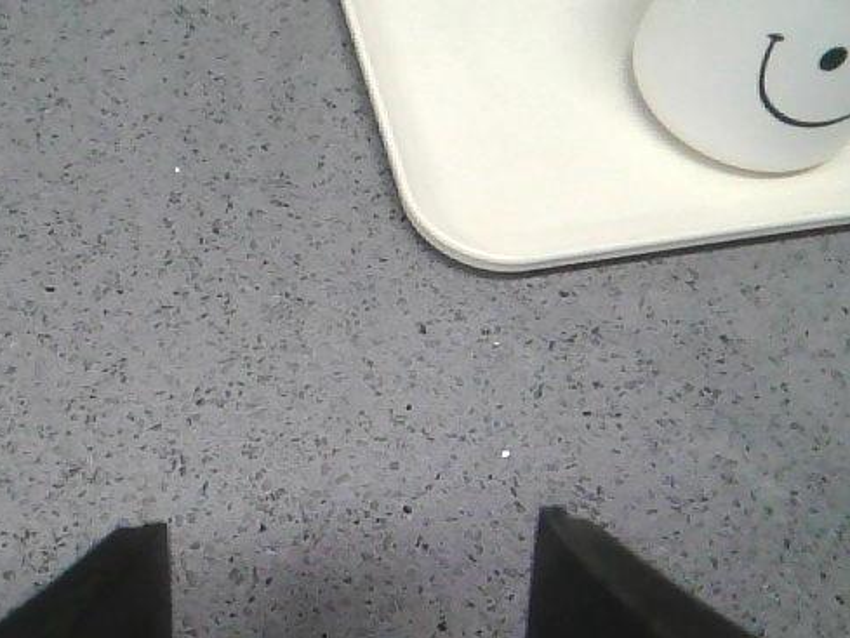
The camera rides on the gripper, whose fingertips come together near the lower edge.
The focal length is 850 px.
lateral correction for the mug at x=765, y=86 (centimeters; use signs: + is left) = -13
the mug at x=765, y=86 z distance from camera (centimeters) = 27
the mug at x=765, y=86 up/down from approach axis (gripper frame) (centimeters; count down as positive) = -6
